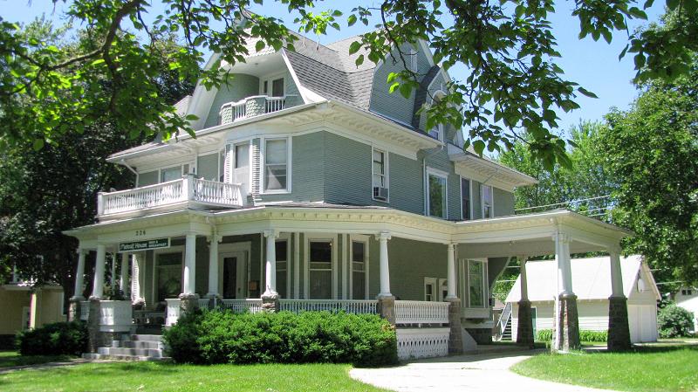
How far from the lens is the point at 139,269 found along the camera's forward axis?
27.2 meters

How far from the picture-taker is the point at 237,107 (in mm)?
24266

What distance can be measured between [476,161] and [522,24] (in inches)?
790

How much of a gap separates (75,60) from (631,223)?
74.9 ft

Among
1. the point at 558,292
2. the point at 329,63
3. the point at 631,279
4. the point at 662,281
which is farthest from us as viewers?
the point at 662,281

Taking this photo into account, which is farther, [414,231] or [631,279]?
[631,279]

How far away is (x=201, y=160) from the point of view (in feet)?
84.2

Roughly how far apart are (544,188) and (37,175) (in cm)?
4083

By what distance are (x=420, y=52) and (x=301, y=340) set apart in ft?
47.2

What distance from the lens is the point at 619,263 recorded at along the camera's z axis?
2616 centimetres

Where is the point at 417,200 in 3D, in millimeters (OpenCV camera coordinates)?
(2597, 165, 25875)

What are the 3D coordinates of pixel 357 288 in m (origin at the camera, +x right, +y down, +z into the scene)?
(0.29, 3.19, 23.53)

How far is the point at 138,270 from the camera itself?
27234 millimetres

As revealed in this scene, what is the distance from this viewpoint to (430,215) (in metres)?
26.5

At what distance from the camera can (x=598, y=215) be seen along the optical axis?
4644 centimetres

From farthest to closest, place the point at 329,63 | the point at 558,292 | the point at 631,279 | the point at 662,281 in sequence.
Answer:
the point at 662,281 > the point at 631,279 > the point at 329,63 > the point at 558,292

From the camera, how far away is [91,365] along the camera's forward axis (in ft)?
60.6

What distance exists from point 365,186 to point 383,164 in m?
1.34

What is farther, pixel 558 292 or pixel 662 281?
pixel 662 281

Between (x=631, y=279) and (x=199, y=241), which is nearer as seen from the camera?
(x=199, y=241)

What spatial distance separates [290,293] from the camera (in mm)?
22281

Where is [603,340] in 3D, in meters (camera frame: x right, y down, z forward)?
(13.65, 7.77, 36.62)

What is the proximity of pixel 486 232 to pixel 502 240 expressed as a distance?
67cm
